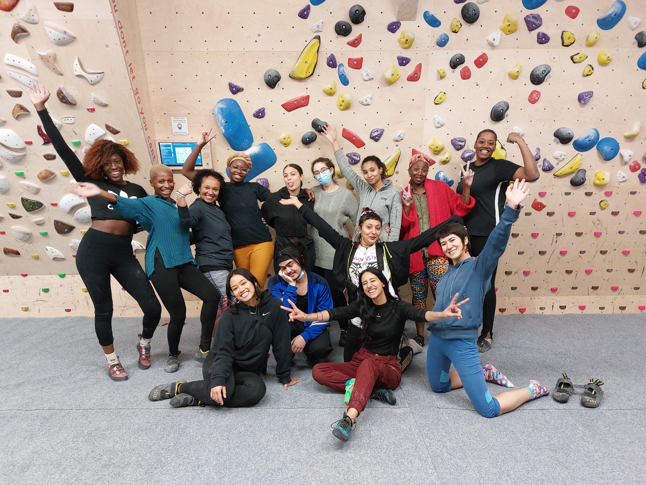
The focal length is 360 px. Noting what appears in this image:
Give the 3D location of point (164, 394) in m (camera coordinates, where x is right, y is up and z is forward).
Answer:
(-0.99, -0.95, 2.21)

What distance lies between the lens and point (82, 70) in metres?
2.67

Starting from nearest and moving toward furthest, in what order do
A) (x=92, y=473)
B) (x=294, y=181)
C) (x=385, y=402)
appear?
1. (x=92, y=473)
2. (x=385, y=402)
3. (x=294, y=181)

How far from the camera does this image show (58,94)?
2.69 m

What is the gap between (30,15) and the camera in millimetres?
2494

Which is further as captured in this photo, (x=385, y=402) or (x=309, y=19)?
(x=309, y=19)

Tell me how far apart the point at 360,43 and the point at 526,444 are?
121 inches

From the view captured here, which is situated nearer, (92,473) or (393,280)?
(92,473)

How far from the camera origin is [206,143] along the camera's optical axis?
9.75 feet

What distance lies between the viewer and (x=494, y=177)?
2.71 metres

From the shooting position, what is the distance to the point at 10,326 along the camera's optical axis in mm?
3246

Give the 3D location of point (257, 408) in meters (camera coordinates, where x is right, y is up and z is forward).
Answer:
(-0.39, -0.99, 2.13)

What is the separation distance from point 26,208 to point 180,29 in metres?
2.00

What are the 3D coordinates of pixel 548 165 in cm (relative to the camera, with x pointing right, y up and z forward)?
(205, 69, 323)

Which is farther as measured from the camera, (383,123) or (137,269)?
(383,123)

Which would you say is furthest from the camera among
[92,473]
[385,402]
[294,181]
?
[294,181]

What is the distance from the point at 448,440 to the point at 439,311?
0.67 m

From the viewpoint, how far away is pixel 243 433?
192 cm

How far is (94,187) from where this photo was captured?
2.01 metres

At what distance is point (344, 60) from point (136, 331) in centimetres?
300

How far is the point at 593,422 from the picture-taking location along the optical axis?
6.56ft

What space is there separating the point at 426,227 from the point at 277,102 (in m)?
1.69

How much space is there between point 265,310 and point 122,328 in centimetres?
180
